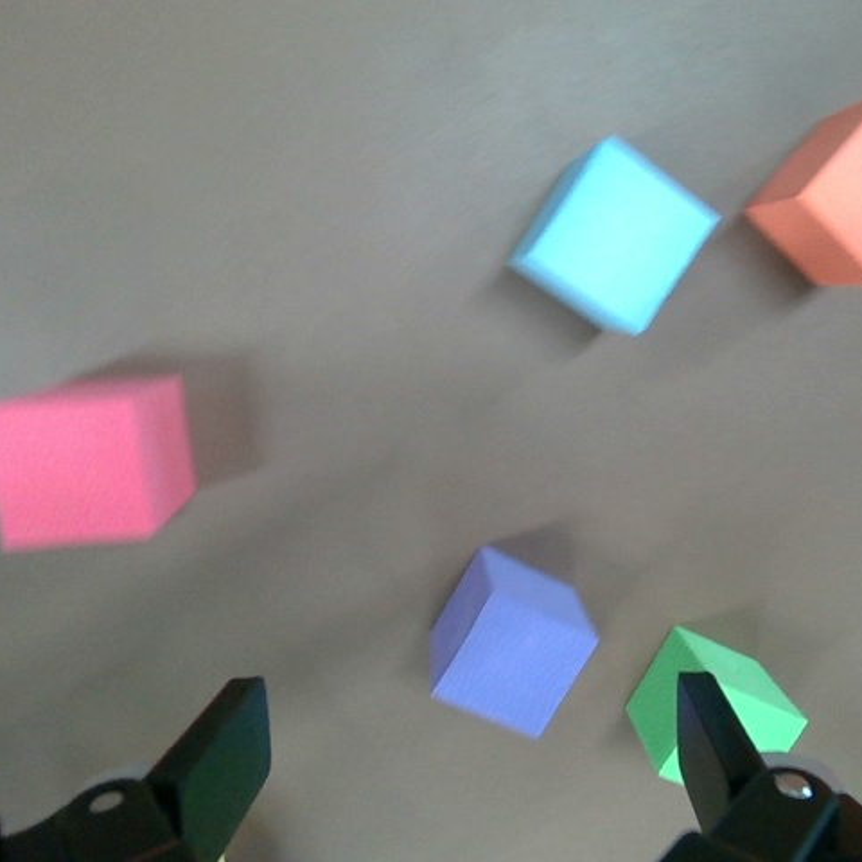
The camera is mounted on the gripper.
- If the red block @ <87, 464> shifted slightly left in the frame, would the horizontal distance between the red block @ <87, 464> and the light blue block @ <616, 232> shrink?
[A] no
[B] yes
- [A] no
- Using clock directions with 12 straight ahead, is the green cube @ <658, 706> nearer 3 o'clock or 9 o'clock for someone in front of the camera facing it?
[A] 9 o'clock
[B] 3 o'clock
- [A] 9 o'clock
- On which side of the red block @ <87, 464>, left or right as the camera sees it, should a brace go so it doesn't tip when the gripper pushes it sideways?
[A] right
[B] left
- [B] left
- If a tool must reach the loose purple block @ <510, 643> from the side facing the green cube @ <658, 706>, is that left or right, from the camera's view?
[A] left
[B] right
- [B] right
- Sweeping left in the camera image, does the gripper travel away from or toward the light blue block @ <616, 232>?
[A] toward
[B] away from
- [B] away from
